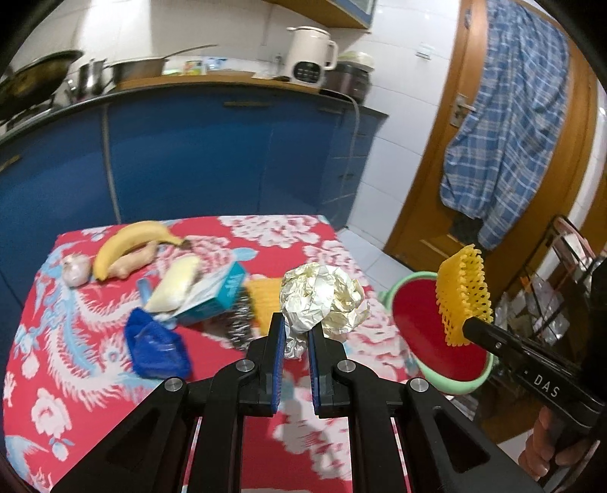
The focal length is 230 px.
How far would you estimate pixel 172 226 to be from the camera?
36.8 cm

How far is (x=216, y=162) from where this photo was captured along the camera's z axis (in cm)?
57.3

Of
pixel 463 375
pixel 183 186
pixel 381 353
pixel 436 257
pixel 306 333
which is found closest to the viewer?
pixel 306 333

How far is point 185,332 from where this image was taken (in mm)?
229

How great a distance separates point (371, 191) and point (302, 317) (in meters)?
1.357

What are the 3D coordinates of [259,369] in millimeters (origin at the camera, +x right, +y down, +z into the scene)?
(-14, 40, 79)

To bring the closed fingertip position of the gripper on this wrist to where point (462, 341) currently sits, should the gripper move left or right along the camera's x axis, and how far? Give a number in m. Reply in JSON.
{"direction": "right", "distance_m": 0.139}

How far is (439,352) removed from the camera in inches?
17.63

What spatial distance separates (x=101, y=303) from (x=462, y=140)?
1.341 metres

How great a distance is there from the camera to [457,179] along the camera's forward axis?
90.9 centimetres

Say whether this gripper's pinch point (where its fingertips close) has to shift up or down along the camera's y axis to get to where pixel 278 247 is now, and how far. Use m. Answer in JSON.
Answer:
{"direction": "up", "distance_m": 0.053}

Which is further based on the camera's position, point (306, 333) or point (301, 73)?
point (301, 73)

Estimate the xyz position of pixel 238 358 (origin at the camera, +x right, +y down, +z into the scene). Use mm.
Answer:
(-62, 103, 222)

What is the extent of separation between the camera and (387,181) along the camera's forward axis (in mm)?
1222

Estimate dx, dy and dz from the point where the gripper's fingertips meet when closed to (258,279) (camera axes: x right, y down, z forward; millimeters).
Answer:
(-50, -9, 160)

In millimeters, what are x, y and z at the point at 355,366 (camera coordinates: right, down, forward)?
(22, 41, 81)

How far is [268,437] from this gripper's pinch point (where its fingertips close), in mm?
132

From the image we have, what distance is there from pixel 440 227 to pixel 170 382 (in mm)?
1329

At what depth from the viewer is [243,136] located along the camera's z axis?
1.914 feet

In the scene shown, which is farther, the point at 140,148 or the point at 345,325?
the point at 140,148

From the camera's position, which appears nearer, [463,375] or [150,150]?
[463,375]

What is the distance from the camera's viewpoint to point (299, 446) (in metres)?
0.161

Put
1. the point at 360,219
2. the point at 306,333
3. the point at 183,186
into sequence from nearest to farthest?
the point at 306,333, the point at 183,186, the point at 360,219

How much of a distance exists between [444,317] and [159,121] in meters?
0.604

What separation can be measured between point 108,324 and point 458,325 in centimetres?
36.5

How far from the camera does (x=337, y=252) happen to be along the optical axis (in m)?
0.393

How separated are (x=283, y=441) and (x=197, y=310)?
147mm
